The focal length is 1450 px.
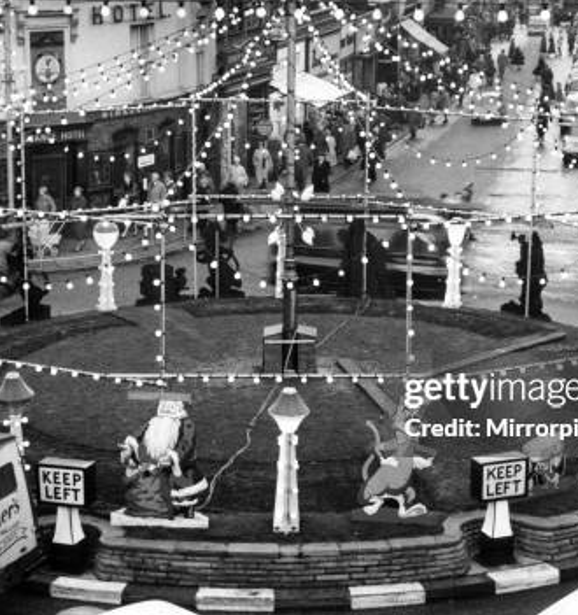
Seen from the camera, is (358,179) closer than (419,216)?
No

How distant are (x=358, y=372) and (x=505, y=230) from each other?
53.2 ft

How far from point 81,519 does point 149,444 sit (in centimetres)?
119

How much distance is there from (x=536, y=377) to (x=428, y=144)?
3400cm

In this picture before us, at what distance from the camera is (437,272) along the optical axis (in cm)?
2949

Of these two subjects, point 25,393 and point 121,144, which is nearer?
point 25,393

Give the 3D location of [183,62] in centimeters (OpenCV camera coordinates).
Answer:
(-300, -694, 4084)

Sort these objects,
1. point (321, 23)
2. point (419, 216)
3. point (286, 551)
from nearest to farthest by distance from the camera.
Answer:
point (286, 551), point (419, 216), point (321, 23)

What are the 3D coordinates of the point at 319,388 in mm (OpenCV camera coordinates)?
(462, 1208, 21910)

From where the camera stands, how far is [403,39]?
2574 inches

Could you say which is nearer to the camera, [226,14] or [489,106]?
[226,14]

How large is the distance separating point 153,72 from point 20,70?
485cm

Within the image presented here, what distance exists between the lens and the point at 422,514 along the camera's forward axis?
16613 millimetres

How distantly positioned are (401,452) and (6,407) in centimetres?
666

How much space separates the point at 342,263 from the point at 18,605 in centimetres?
1513

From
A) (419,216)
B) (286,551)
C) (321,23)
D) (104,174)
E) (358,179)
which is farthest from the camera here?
(321,23)

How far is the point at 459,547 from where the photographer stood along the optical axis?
51.7 ft

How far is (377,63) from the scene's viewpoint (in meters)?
64.5

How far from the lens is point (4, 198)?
36.7m

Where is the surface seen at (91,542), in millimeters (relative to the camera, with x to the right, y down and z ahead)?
(-2143, 2549, 16015)

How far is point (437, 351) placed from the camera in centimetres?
2348

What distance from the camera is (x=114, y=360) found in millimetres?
23211

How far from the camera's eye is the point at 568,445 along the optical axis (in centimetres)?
1915
